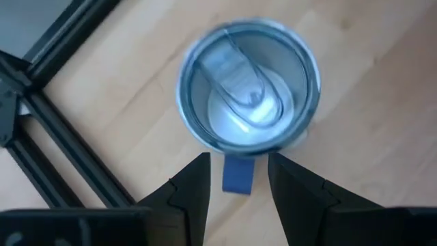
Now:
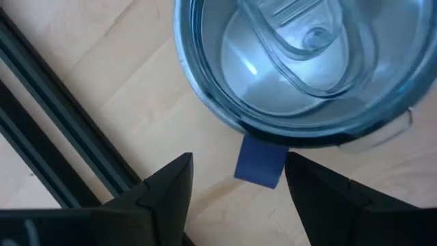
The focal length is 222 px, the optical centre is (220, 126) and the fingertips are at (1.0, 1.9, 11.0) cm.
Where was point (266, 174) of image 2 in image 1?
[243, 183]
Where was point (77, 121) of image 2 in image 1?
[99, 171]
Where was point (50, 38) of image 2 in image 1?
[85, 116]
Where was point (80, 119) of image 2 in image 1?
[101, 170]
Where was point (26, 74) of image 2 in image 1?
[64, 140]
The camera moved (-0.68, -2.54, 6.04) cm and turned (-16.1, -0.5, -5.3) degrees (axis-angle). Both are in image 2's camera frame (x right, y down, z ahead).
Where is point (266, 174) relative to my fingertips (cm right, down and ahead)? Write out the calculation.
Same point in image 1: (243, 183)
Lens distortion: small
Corrected for the turn = (243, 183) rotated by (16.1, 0.5, 5.3) degrees = (242, 121)
Parallax in y = 121 - 174 = -53 px
Pixels from centre = 121 - 126 = -5 px
Depth = (focal length * move down - pixels from centre * move ahead) / parallax = (222 * (-2.54) - (-5) * 6.04) / (-53) = (-563.88 - (-30.2)) / (-53) = -533.68 / (-53) = 10.1 cm
Right of the camera = (x - centre x) * depth / focal length = (266 - 220) * 10.1 / 222 = 2.1 cm
Down from the camera = (y - centre y) * depth / focal length = (174 - 126) * 10.1 / 222 = 2.2 cm
From the fingertips = (right, down, depth) - fingertips = (2.1, 2.2, 10.1) - (1.0, 1.9, 11.0) = (1.1, 0.3, -0.9) cm
Would the fingertips close on that exact spot? yes
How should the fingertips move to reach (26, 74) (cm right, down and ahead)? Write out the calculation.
Same point in image 1: (64, 140)
Lens distortion: small
Corrected for the turn = (64, 140) rotated by (16.1, 0.5, 5.3) degrees = (64, 62)
Parallax in x = 64 - 26 = 38 px
Pixels from centre = 64 - 220 = -156 px
Depth = (focal length * move right - pixels from centre * move ahead) / parallax = (222 * (-0.68) - (-156) * 6.04) / 38 = (-150.96 - (-942.24)) / 38 = 791.28 / 38 = 20.8 cm
Right of the camera ≈ -18.4 cm
Down from the camera ≈ -5.0 cm
From the fingertips = (right, down, depth) - fingertips = (-18.4, -5.0, 20.8) - (1.0, 1.9, 11.0) = (-19.4, -6.9, 9.8) cm
Would the fingertips close on that exact spot? no
